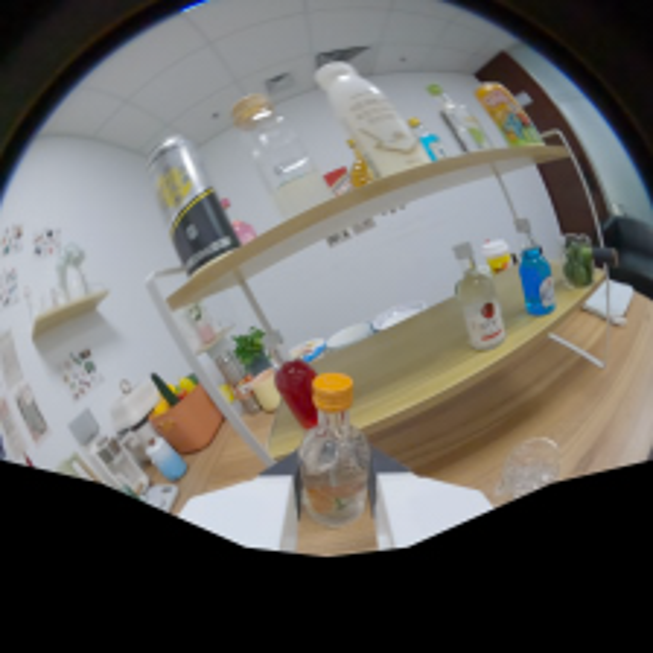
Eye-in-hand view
Is the wooden counter at (450, 435) less than 5 inches from the camera? Format: JSON
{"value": false}
How far is the surface at (266, 223) away from the wooden counter at (450, 435) (inches)? Format: JSON
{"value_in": 77.4}
Camera-to-surface at (240, 532) range (inches)? Format: JSON
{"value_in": 2.1}
What's the 3D distance the surface at (211, 202) to the surface at (409, 421) (inches)? Format: JSON
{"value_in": 16.2}
